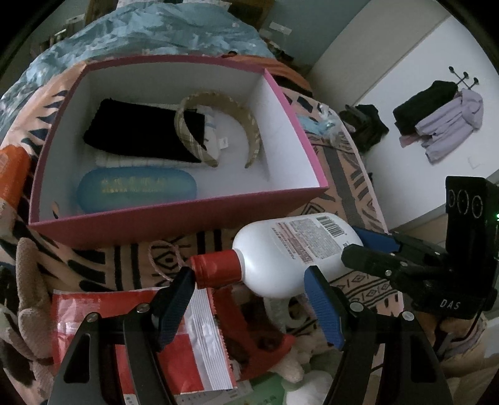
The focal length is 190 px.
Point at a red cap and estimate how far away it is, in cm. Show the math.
Position in the image: (215, 269)
Endpoints: (212, 252), (221, 287)
Span in the image = sqrt((221 - 212)**2 + (287 - 252)**2) = 36 px
True span ~ 2.1 cm
Distance = focal length * true span / span in the image = 190 * 2.1 / 36 = 11.1 cm
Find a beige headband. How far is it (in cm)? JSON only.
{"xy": [218, 125], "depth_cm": 27.6}
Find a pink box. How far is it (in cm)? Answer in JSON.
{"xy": [175, 215], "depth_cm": 14.8}
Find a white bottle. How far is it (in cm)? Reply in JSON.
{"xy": [290, 252], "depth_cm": 11.8}
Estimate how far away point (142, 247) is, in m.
0.185
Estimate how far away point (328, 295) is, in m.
0.076
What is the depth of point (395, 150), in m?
1.045
